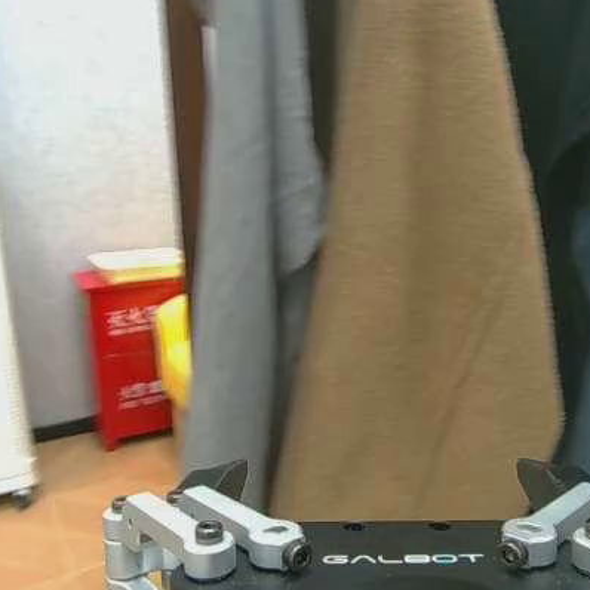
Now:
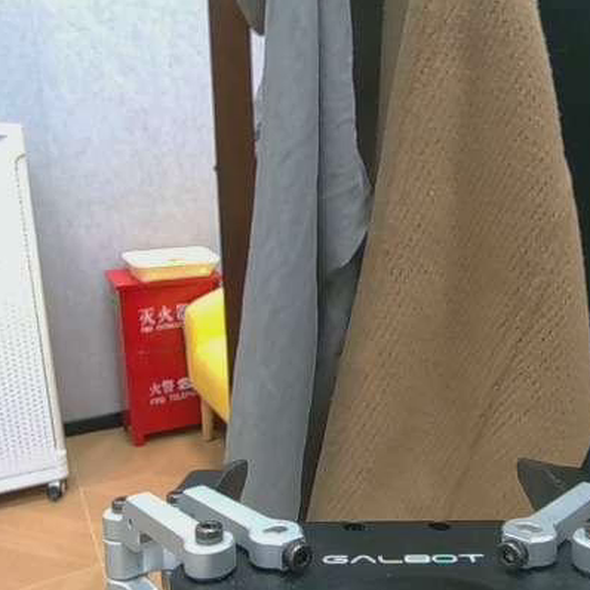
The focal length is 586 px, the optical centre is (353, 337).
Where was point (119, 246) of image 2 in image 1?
[86, 248]
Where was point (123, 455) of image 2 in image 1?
[93, 461]
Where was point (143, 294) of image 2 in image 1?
[111, 296]
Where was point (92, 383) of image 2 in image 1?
[60, 387]
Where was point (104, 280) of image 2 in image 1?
[71, 283]
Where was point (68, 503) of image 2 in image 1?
[37, 512]
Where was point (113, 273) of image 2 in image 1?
[80, 275]
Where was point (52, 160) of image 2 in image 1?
[16, 160]
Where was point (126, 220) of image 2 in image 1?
[94, 221]
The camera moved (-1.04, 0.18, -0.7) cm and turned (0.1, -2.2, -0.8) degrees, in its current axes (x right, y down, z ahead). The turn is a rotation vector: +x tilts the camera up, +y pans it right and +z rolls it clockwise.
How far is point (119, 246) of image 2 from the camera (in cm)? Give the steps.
Same point in image 1: (86, 248)
Lens distortion: small
Corrected for the turn = (86, 248) rotated by (-0.1, 2.2, 0.8) degrees = (114, 247)
Parallax in x = 114 - 119 = -5 px, too small to triangulate
Estimated depth ≈ 200.5 cm
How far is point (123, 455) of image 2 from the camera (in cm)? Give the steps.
Same point in image 1: (93, 461)
Lens distortion: small
Corrected for the turn = (93, 461) rotated by (-0.1, 2.2, 0.8) degrees = (118, 457)
Parallax in x = 118 - 123 = -5 px, too small to triangulate
Estimated depth ≈ 193.3 cm
